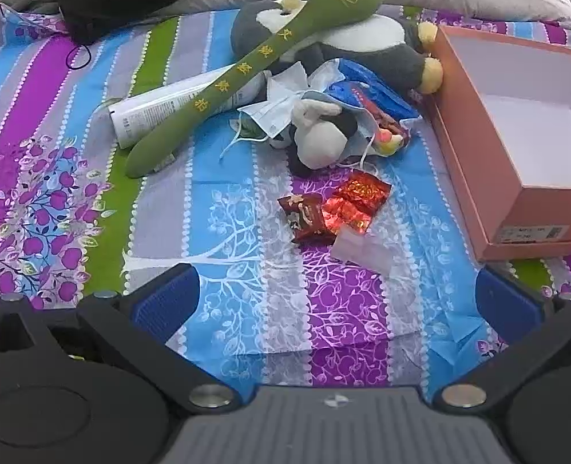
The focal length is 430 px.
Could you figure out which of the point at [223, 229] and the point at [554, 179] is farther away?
the point at [554, 179]
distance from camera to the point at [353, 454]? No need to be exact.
5 cm
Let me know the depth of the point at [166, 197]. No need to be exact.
47 cm
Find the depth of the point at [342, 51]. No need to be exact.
54 cm
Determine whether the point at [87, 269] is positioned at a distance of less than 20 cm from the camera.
nope
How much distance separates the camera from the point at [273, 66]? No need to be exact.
57 cm
